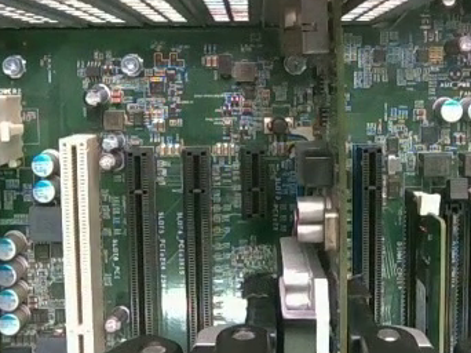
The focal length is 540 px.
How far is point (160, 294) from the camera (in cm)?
19.8
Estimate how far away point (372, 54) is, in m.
0.197
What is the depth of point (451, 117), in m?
0.193
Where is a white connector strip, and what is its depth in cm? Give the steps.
Position in the image: (77, 149)
Opposite edges: (64, 251), (101, 250)
Size in the image = sqrt((101 - 64)^2 + (251 - 250)^2) = 37 px
True size: about 1.3 cm
Depth = focal length * true size / size in the image = 540 * 1.3 / 37 = 19.0 cm
